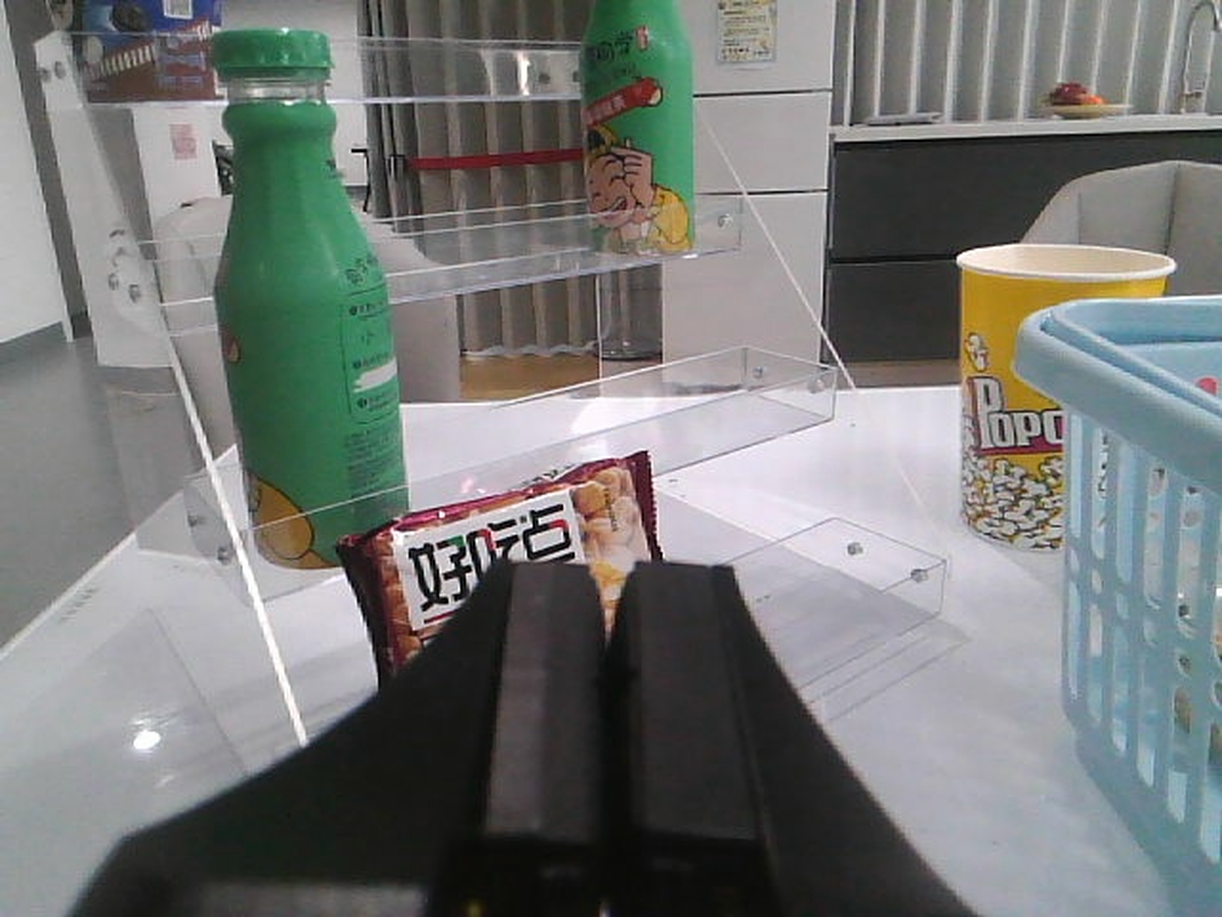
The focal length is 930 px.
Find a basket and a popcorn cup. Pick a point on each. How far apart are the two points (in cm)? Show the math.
Basket: at (1131, 367), depth ≈ 31.0 cm
Popcorn cup: at (1012, 472), depth ≈ 58.3 cm
Difference in the image plane ≈ 9.3 cm
Depth difference = 58.3 − 31.0 = 27.3 cm
Straight-line distance = √(difference in the image plane² + depth difference²) = √(9.3² + 27.3²) = 28.8 cm
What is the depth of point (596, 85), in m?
0.527
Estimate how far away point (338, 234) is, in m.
0.361
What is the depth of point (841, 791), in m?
0.076
